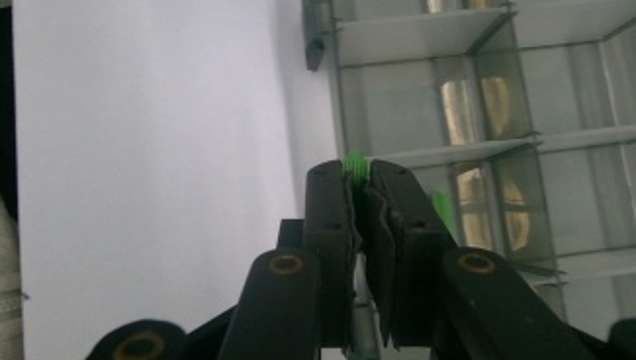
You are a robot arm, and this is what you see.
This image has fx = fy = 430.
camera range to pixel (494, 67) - 17 cm.
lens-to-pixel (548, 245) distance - 14 cm.
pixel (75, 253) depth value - 18 cm.
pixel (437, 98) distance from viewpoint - 19 cm.
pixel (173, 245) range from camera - 18 cm.
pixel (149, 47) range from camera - 19 cm.
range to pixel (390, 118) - 19 cm.
